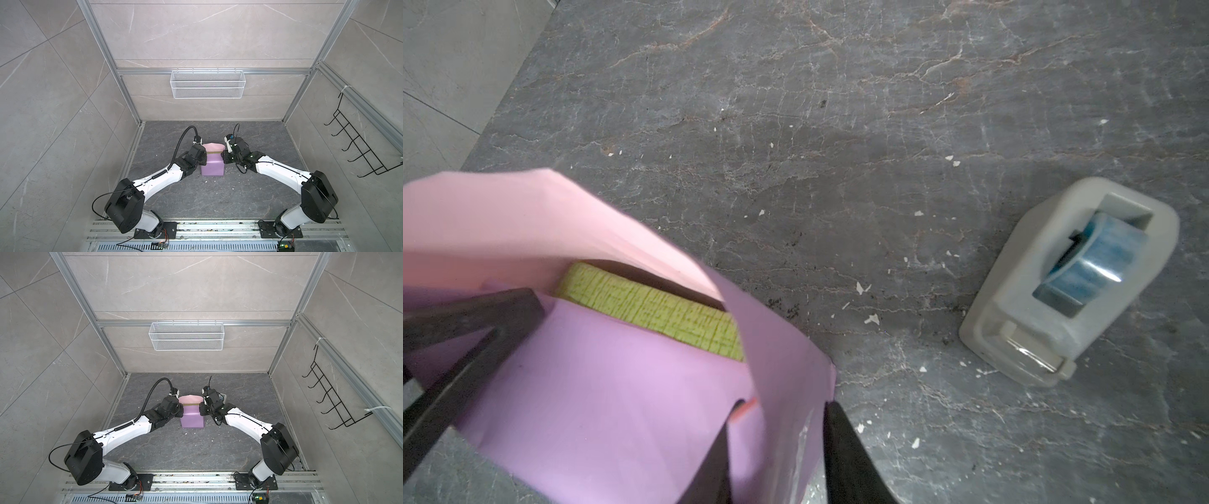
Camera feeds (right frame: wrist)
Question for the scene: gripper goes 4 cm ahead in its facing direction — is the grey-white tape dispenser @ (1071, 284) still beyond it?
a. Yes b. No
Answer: a. Yes
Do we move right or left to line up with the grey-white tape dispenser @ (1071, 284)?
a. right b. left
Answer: a. right
